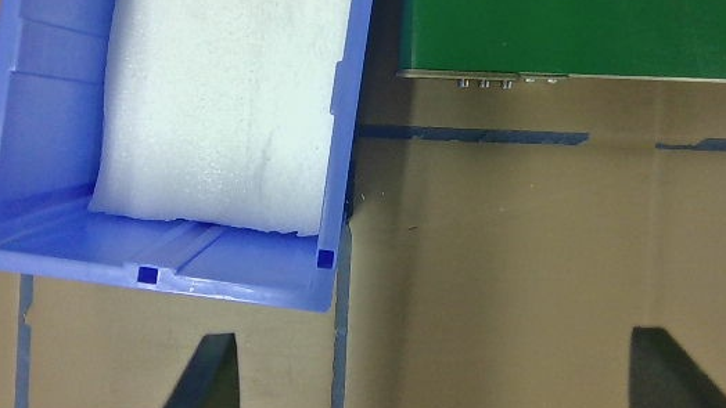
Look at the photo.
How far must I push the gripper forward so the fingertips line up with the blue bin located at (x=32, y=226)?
Approx. 226mm
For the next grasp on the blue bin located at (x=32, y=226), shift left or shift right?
Left
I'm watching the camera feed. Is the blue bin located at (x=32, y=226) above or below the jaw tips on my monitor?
Above
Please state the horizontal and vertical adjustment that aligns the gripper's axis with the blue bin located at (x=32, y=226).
225mm left; 35mm down
